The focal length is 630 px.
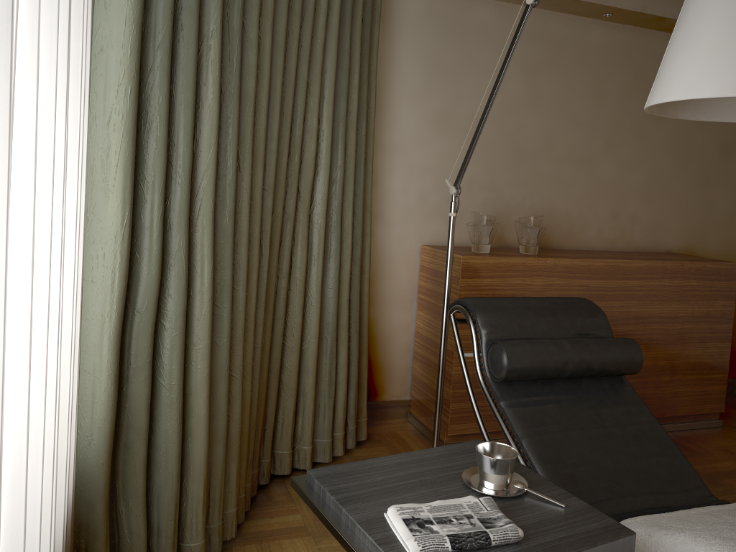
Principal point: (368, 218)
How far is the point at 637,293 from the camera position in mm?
3157

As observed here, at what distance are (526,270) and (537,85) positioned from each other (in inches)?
42.0

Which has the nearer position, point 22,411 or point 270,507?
point 22,411

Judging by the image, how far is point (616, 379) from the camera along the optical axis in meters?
2.25

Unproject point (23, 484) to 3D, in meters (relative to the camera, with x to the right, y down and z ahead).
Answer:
(-0.40, 0.31, 0.74)

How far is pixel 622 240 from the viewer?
3.65m

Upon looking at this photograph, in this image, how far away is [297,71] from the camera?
7.57 feet

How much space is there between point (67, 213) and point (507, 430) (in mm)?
1465

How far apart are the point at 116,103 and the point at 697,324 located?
3.05 meters

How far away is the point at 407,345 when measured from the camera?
3.23 metres

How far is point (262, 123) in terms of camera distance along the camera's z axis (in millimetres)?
2058

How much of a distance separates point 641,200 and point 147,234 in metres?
2.98

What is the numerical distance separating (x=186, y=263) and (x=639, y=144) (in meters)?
2.86

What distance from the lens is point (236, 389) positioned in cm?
202

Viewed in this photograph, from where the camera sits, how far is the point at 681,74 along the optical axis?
137 centimetres

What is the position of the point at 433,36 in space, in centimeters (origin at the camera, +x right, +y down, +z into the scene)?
(33, -91, 315)

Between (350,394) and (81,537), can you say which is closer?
(81,537)

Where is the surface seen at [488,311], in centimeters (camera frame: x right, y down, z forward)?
(42, 33, 223)

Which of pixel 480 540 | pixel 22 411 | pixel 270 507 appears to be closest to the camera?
pixel 22 411

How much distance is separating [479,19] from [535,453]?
2177 mm

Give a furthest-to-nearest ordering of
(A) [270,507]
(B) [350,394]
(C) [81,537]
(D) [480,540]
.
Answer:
(B) [350,394] > (A) [270,507] > (C) [81,537] > (D) [480,540]

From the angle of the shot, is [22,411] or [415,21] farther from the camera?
[415,21]

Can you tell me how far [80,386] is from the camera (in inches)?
61.5
